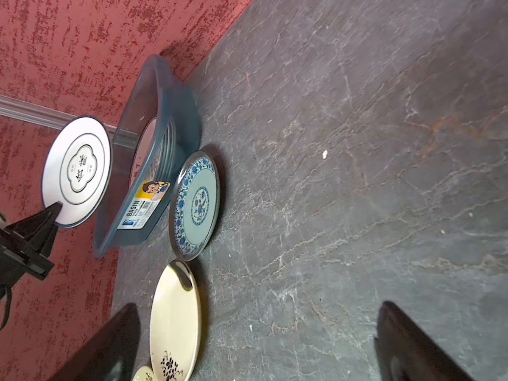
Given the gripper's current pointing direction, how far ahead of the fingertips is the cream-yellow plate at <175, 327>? about 0.204 m
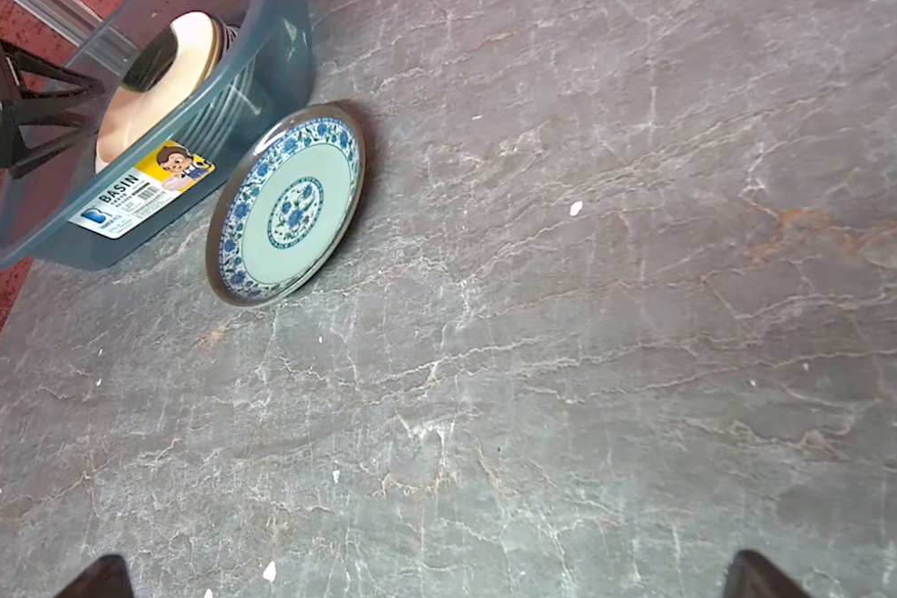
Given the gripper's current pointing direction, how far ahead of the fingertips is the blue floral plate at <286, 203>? about 0.351 m
